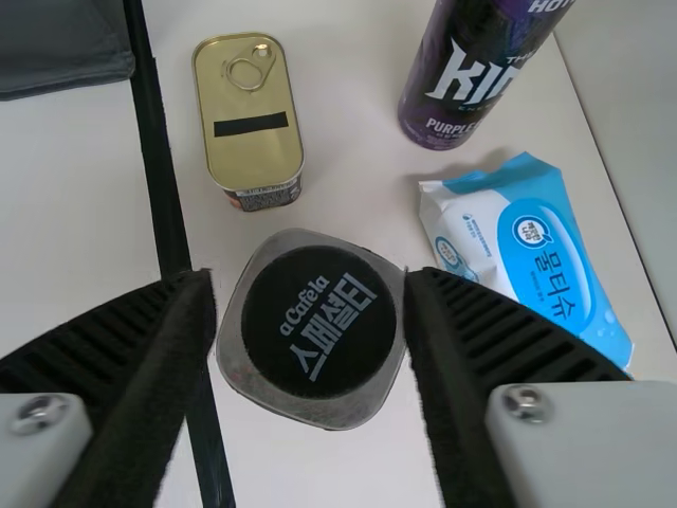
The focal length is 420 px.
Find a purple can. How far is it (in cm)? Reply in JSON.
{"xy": [478, 42], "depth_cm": 19.2}
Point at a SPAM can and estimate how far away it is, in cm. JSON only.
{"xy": [250, 124], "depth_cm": 24.4}
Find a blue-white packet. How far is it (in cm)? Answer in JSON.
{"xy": [501, 230], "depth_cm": 23.4}
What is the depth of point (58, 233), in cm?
26.9
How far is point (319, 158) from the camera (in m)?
0.29
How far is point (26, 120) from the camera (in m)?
0.28
